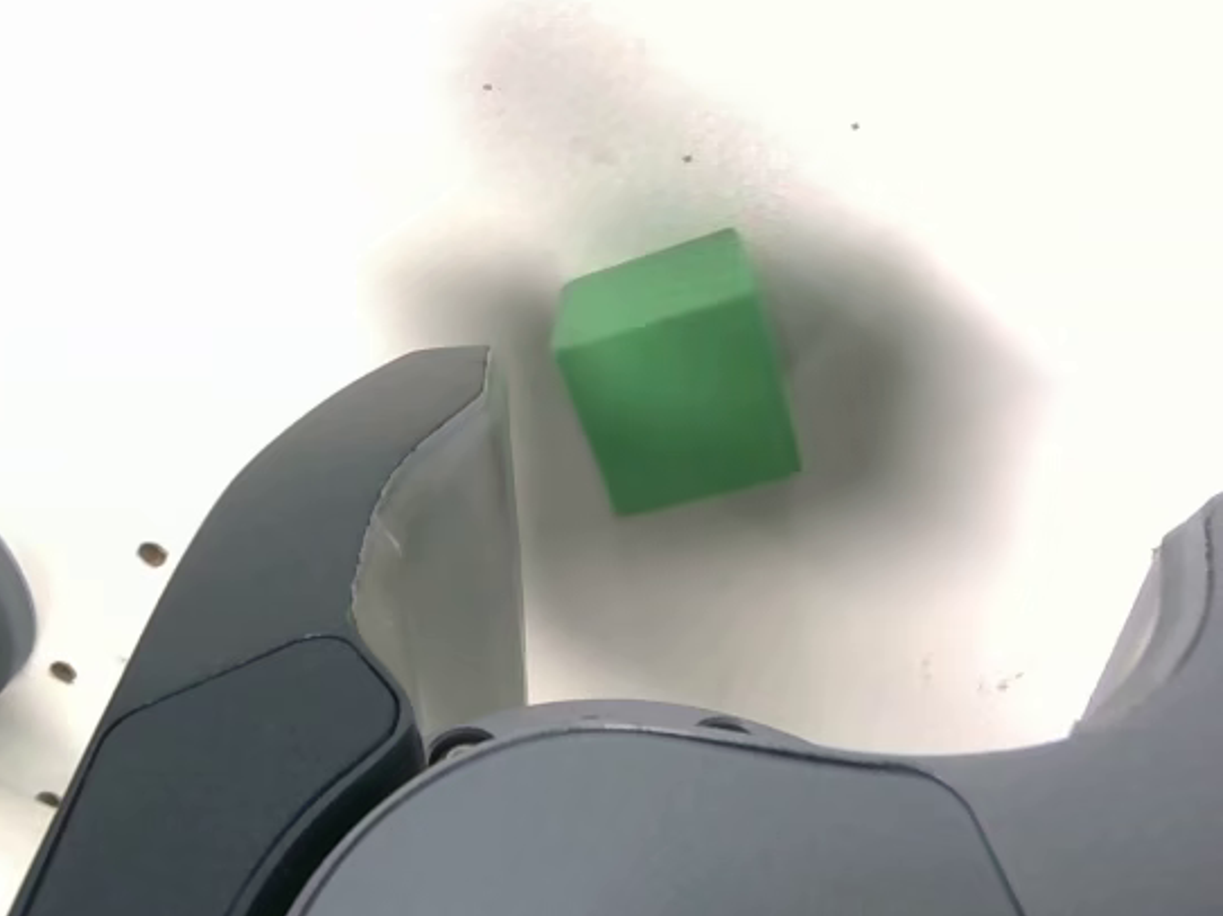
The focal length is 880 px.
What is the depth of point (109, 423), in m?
0.236
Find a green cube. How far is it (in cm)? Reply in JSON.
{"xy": [664, 350], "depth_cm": 16.3}
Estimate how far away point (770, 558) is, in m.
0.230
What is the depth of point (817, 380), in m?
0.204
